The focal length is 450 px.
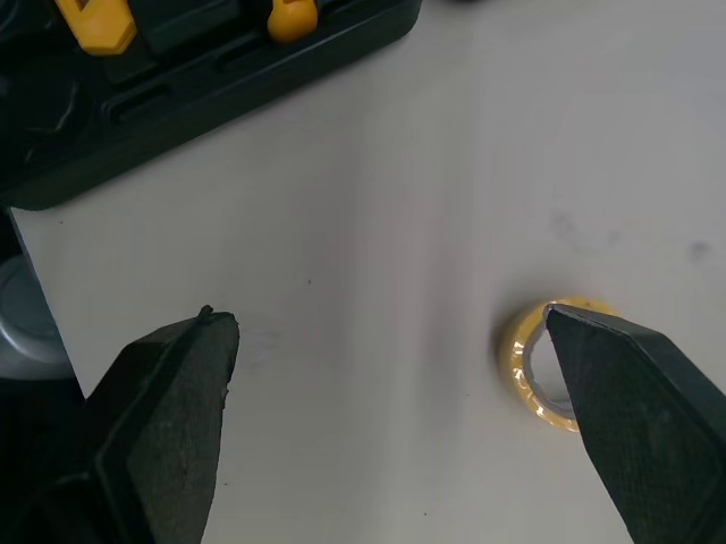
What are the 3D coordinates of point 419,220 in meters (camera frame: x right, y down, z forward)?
(0.023, -0.019, 0.175)

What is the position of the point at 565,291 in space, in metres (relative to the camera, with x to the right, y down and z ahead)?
(0.079, 0.009, 0.170)

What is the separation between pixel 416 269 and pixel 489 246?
3.0cm

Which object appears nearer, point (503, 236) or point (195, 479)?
point (195, 479)

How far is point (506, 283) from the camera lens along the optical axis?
0.171m

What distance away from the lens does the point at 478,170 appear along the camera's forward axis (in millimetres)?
177

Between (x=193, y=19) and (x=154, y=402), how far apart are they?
0.161 m

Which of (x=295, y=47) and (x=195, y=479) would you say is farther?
(x=295, y=47)

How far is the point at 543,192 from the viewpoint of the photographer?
0.175 metres

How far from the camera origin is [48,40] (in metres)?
0.173

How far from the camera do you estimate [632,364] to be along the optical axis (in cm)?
6.9

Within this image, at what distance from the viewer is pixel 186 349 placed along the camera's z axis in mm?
72

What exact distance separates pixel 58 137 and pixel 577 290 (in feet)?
0.678

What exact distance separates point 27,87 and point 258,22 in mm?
92

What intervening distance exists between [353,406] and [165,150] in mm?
122

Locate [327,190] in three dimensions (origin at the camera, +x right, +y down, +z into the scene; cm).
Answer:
(-1.3, -3.1, 17.8)

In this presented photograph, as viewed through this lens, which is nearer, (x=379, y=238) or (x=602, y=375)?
(x=602, y=375)

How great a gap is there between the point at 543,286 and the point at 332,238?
0.084 metres

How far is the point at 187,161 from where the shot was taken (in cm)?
18.4

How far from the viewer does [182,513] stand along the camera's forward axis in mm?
65

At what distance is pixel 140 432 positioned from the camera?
5.6 centimetres
